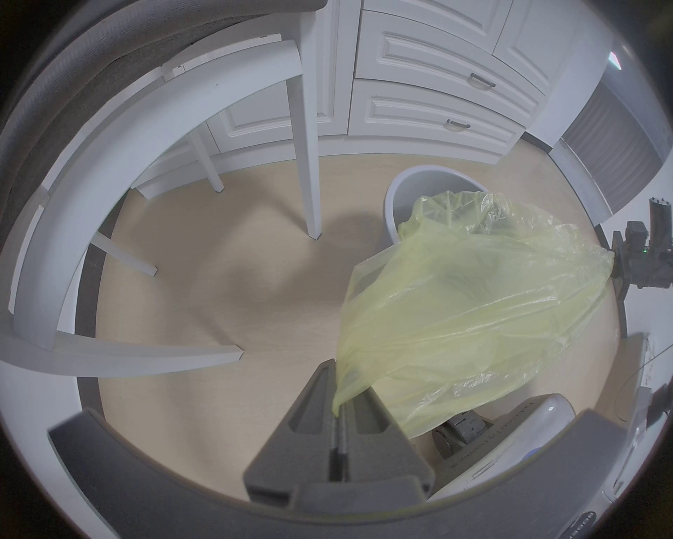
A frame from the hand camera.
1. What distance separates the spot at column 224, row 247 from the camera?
Roughly 0.430 metres.
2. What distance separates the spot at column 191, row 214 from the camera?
Roughly 0.465 metres.
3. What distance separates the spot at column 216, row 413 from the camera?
Roughly 0.293 metres.
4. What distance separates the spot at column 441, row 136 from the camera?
Roughly 0.513 metres.
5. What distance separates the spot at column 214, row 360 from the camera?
Roughly 0.247 metres.
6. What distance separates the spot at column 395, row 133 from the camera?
Roughly 0.501 metres.
